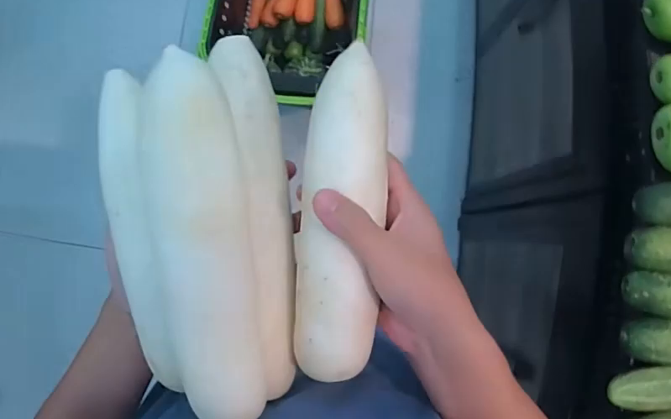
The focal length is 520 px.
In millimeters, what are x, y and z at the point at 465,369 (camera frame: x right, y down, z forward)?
(94, 110, 343)

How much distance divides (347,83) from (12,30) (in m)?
1.78

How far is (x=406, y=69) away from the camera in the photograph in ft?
5.24

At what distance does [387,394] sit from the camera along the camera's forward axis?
39.7 cm

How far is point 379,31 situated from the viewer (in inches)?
63.64

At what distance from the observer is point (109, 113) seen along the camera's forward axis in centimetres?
33.8

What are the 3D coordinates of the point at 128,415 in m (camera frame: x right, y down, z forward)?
(-0.173, 0.177, 0.392)

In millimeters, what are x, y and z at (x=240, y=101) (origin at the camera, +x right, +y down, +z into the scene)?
(-68, -78, 365)

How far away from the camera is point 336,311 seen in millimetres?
337

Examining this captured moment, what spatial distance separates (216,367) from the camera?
1.024ft

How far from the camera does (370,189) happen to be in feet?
1.13

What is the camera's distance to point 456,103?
5.054 feet

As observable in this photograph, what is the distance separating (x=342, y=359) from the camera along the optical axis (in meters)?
0.34
